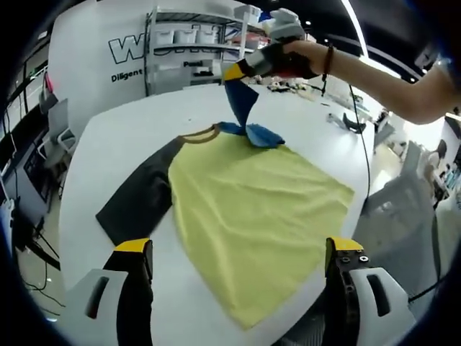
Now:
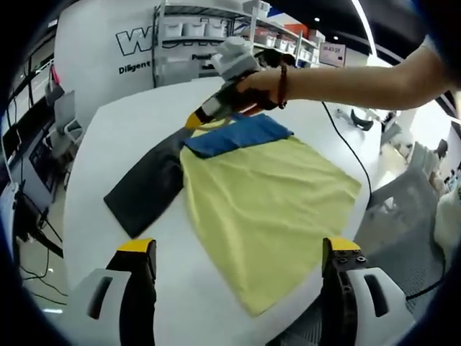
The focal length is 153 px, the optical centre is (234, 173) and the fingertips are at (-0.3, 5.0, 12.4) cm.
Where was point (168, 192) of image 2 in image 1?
[157, 210]
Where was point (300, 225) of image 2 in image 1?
[291, 240]
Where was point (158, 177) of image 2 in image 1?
[147, 194]
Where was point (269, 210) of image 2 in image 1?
[259, 225]
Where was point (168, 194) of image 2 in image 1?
[157, 212]
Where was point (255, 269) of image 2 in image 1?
[244, 285]
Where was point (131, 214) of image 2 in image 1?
[122, 231]
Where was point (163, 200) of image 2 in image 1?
[152, 218]
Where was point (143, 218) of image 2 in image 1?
[134, 236]
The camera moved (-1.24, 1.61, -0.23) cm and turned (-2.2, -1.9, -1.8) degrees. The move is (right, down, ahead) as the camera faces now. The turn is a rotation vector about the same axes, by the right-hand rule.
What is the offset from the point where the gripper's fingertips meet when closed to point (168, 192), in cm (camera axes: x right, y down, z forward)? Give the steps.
In image 1: (157, 210)
Lens distortion: too large to triangulate
Estimated depth ≈ 22.7 cm
Right of the camera ≈ -10.4 cm
Down from the camera ≈ 3.1 cm
Offset = (right, down, depth) - fingertips = (-10.4, 3.1, 22.7) - (-0.3, 5.0, 12.4) = (-10.1, -1.9, 10.3) cm
If I closed now, would that point be between the fingertips? no
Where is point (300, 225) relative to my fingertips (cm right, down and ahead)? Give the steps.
In image 1: (291, 240)
Lens distortion: too large to triangulate
Estimated depth ≈ 21.6 cm
Right of the camera ≈ 10.5 cm
Down from the camera ≈ 8.3 cm
Offset = (right, down, depth) - fingertips = (10.5, 8.3, 21.6) - (-0.3, 5.0, 12.4) = (10.8, 3.3, 9.2) cm
If I closed now, would that point be between the fingertips? no
